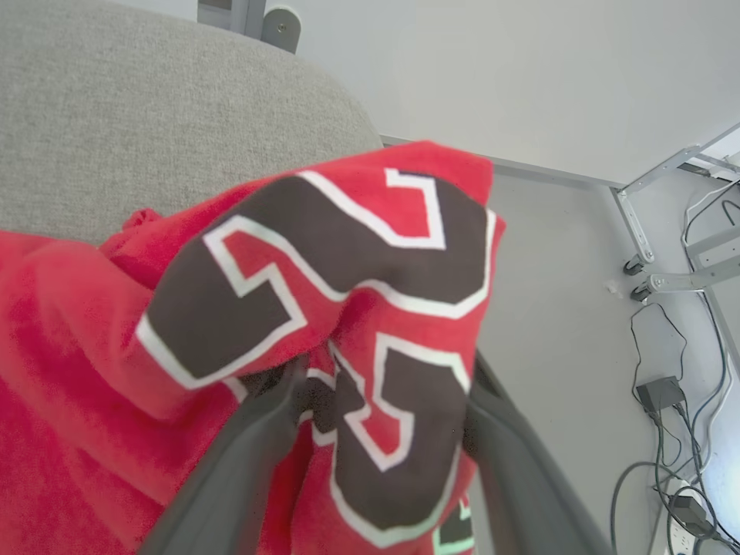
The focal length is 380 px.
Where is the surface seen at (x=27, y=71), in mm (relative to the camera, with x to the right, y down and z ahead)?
(-187, -113, 206)

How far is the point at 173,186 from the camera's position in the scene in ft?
0.675

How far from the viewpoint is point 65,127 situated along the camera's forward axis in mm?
196

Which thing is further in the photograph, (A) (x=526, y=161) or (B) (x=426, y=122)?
(A) (x=526, y=161)

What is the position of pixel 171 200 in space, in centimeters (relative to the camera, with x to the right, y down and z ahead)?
(-10.3, -4.0, 20.0)

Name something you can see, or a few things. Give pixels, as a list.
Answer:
- garment (28, 348)
- power brick (660, 393)

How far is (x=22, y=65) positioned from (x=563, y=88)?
2.320 ft

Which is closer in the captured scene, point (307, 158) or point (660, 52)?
point (307, 158)

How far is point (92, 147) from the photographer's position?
19.7 centimetres

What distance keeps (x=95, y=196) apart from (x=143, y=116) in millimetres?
64

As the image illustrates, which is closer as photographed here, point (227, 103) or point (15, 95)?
point (15, 95)

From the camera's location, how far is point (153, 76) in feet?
0.770

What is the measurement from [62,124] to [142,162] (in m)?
0.042

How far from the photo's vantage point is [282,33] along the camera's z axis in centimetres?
45.4

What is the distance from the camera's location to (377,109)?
0.602 meters

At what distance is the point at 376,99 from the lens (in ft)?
1.919

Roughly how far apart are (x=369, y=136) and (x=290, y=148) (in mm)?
72

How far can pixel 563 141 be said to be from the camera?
777mm
